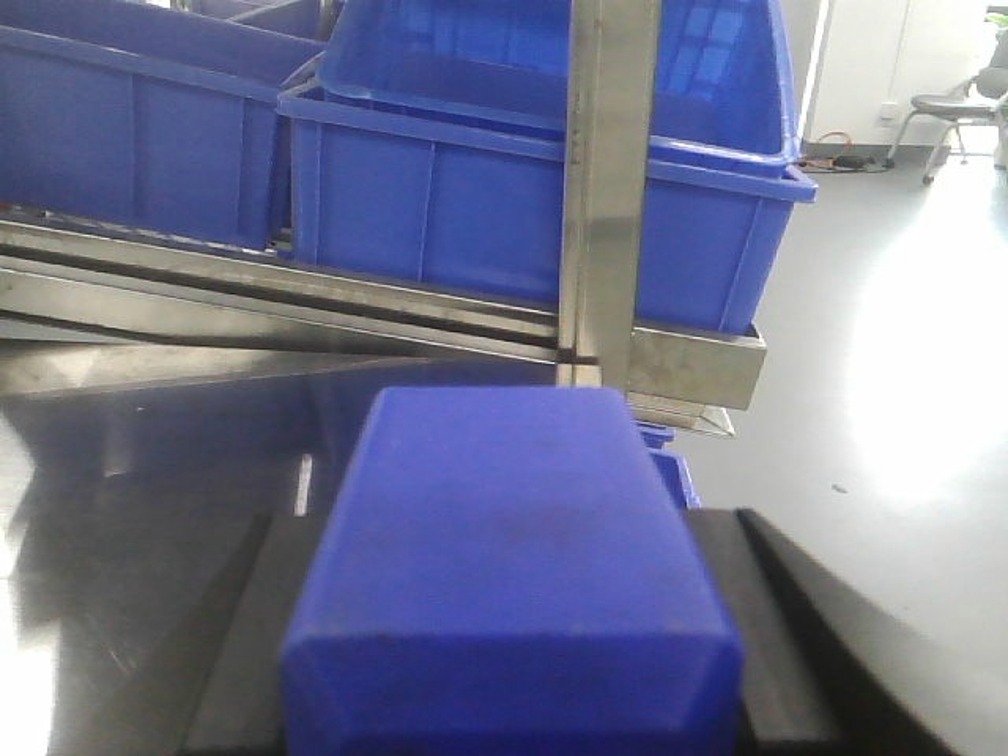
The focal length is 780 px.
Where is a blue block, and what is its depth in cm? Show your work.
Pixel: (509, 599)
Edge pixels: (311, 571), (706, 571)
Size in pixels = 706 − 311 = 395 px
Actual size ≈ 3.9 cm
Depth = focal length × actual size ÷ size in pixels = 780 × 3.9 ÷ 395 = 7.7 cm
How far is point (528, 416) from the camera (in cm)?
10.7
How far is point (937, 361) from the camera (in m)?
2.219
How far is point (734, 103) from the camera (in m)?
0.878
